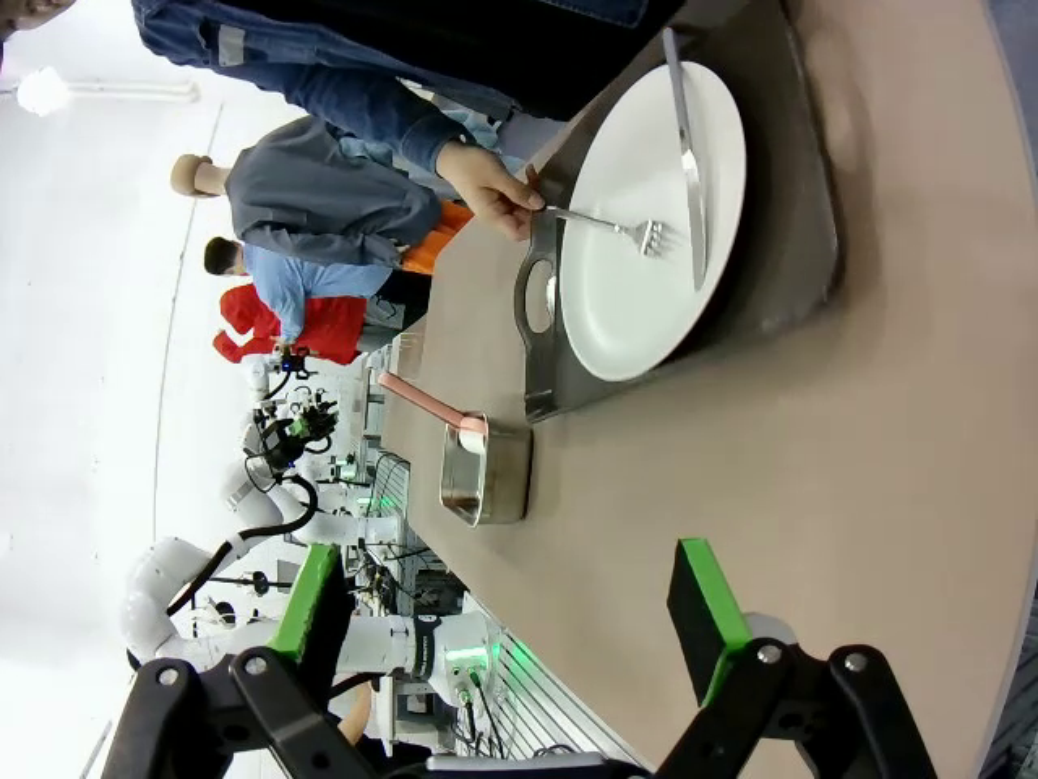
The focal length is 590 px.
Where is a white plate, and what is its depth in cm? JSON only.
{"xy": [633, 307], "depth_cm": 45.4}
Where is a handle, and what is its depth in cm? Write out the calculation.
Position in the image: (401, 388)
Opposite edges: (379, 375), (462, 423)
Apparent span = sqrt((462 - 379)^2 + (423 - 375)^2) = 96 px
True span ≈ 11.0 cm
Depth = focal length * true span / apparent span = 590 * 11.0 / 96 = 67.6 cm
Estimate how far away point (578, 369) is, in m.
0.552
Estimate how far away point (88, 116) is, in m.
3.581
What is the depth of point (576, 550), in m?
0.521
